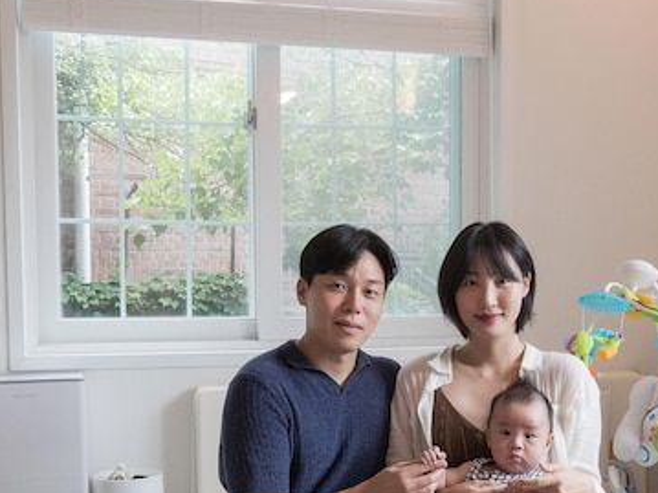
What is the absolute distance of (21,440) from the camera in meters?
2.88

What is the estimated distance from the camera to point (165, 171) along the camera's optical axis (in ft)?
11.1

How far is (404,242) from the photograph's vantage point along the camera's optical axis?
3.56 metres

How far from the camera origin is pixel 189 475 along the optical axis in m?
3.21

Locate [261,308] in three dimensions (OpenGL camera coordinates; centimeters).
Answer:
(-21, -20, -337)

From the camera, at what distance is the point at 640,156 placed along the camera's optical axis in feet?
11.7

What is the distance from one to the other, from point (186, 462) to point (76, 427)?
1.42 ft

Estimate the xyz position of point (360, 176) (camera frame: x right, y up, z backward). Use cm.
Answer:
(11, 23, -351)

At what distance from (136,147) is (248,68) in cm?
43

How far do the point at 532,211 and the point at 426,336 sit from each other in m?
0.54

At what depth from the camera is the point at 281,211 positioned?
340 cm

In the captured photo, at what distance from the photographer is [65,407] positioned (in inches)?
114

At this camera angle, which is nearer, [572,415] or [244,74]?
[572,415]

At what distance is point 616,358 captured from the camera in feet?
11.8

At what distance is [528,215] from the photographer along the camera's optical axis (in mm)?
3472

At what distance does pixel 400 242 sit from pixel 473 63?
65 centimetres

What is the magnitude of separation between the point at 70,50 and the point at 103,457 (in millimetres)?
1239

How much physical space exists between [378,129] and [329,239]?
163 centimetres

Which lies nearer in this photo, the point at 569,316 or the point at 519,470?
the point at 519,470

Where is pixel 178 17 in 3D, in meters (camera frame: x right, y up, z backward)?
(-0.44, 0.67, -3.24)

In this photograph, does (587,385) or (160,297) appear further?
(160,297)
